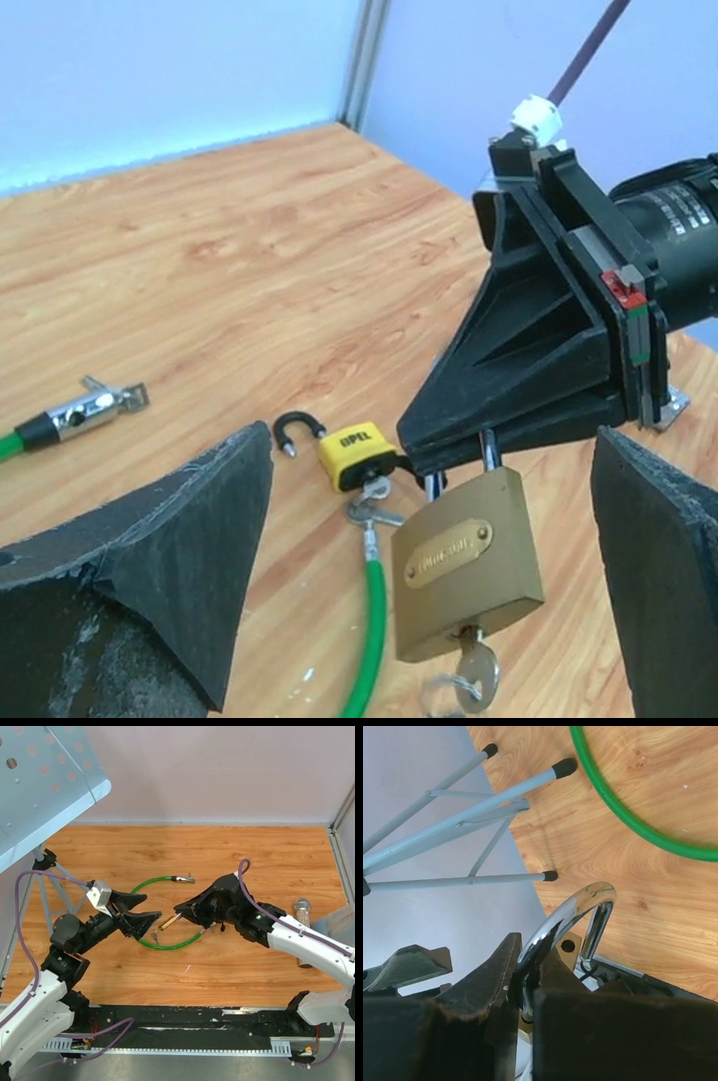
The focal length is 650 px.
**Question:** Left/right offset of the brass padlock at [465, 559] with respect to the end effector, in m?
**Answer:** 0.01 m to the right

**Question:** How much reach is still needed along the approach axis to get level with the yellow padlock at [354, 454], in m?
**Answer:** about 0.15 m

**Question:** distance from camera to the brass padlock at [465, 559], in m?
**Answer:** about 0.19 m

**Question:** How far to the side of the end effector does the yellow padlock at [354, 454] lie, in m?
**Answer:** 0.06 m to the left

